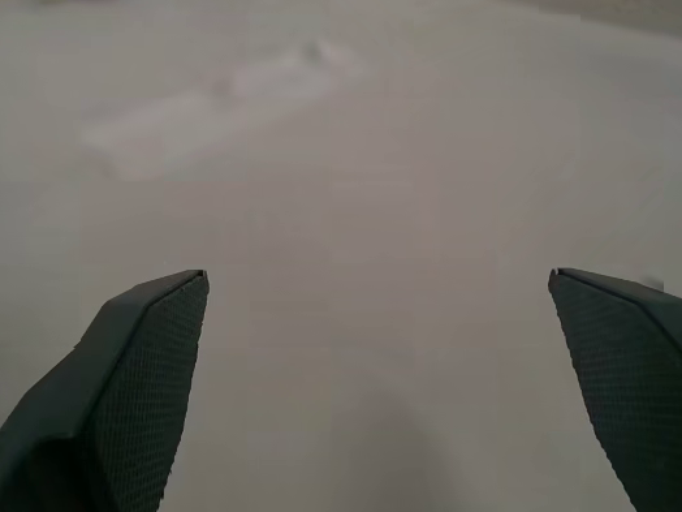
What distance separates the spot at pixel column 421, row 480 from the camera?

119 millimeters or so.

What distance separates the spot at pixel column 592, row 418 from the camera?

89 millimeters or so.

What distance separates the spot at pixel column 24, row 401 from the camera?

61 millimeters or so.

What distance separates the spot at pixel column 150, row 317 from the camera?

74 millimeters or so.

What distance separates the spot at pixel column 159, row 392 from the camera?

77 millimeters or so.

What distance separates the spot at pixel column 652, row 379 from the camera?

73 millimeters or so.

